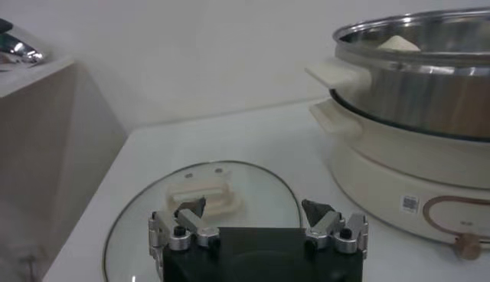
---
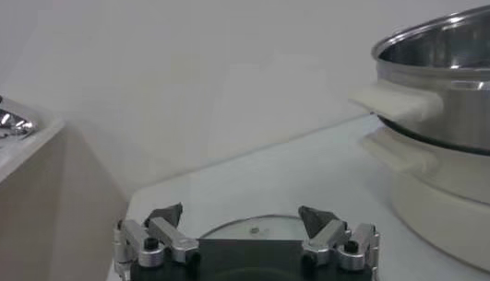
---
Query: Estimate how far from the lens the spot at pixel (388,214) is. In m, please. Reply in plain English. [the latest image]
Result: Close to 0.428 metres.
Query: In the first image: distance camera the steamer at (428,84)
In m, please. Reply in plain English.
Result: I'd estimate 0.216 metres.
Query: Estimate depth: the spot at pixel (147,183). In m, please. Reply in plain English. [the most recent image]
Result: Roughly 0.689 metres.
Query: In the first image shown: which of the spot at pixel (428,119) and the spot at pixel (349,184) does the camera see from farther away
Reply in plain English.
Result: The spot at pixel (349,184), by depth.
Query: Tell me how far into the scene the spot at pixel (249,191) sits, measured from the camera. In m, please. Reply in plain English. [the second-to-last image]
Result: 0.417 metres.
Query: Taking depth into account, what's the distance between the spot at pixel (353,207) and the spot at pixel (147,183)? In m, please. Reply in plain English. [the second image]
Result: 0.447 metres
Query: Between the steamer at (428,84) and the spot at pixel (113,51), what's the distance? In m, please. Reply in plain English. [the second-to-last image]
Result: They're about 0.620 metres apart.
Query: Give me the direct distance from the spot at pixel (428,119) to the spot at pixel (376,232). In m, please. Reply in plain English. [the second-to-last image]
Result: Approximately 0.167 metres.
